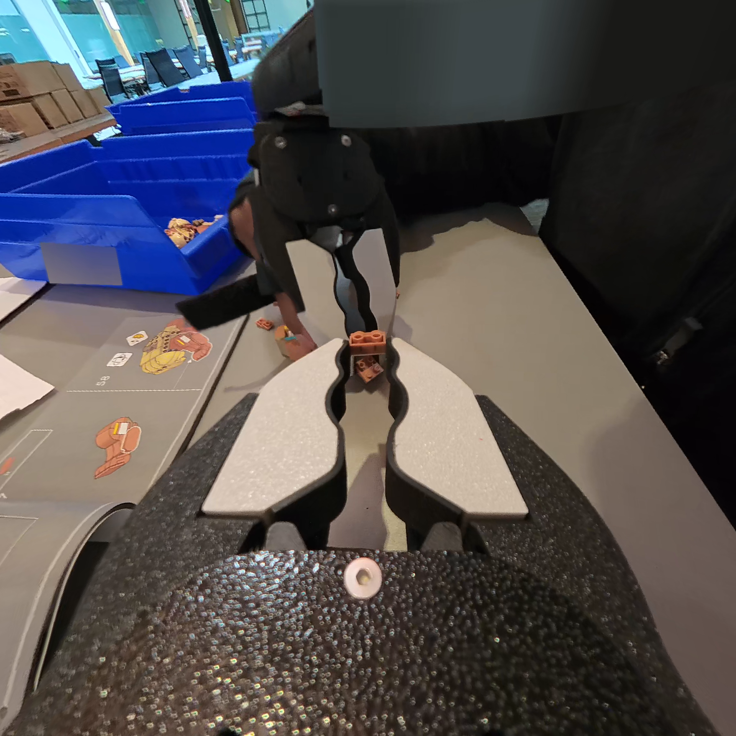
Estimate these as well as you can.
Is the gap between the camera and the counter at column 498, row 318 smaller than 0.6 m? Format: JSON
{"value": true}
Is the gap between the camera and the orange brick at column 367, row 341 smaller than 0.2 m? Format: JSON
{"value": true}
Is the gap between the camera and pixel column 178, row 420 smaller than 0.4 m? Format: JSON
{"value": true}
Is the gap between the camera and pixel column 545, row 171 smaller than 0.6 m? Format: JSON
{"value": true}
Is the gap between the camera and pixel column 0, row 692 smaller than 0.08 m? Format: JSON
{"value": false}
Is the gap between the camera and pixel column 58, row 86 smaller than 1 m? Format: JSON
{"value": false}
